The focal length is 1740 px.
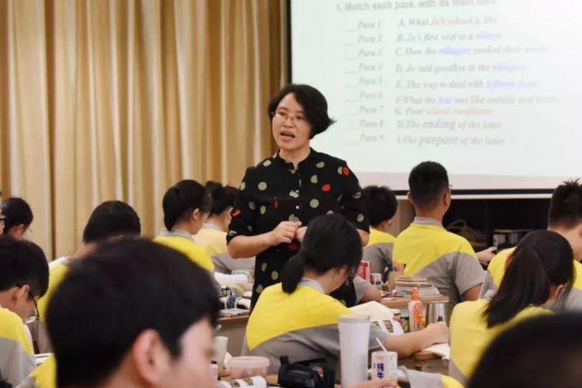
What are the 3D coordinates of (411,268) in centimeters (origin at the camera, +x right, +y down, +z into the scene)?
(59, 37, 856)

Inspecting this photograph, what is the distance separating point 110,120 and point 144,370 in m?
10.7

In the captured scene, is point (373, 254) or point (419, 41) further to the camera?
point (419, 41)

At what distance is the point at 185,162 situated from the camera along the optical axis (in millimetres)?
13098

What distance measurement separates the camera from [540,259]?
208 inches

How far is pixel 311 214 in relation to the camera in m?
6.60

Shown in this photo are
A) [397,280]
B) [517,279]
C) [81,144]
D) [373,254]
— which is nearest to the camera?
[517,279]

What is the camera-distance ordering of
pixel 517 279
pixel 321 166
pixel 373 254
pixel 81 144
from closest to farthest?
pixel 517 279 → pixel 321 166 → pixel 373 254 → pixel 81 144

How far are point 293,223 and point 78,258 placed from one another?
13.5 feet

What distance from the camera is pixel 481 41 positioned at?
12.9m

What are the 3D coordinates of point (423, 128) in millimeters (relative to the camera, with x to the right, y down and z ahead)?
(993, -494, 12998)

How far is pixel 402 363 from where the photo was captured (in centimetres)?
619

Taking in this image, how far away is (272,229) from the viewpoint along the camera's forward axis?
6.67 meters

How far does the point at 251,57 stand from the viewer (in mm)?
13555

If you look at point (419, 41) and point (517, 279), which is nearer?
point (517, 279)

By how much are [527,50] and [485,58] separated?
0.31 metres

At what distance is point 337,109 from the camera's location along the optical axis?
13.2m

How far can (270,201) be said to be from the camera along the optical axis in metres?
6.67

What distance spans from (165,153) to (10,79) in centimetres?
160

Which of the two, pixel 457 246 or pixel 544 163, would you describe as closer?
pixel 457 246

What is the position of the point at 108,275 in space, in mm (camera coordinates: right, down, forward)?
(-228, 101, 2171)

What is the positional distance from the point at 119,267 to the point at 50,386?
2122 millimetres

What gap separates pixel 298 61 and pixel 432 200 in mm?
4740
